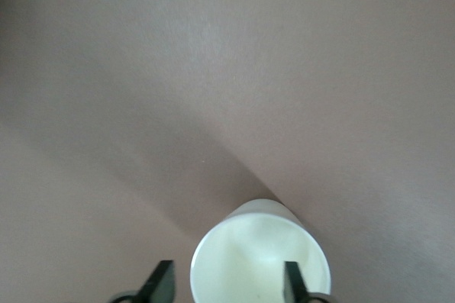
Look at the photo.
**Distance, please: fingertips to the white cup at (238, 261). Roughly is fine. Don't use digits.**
Three inches

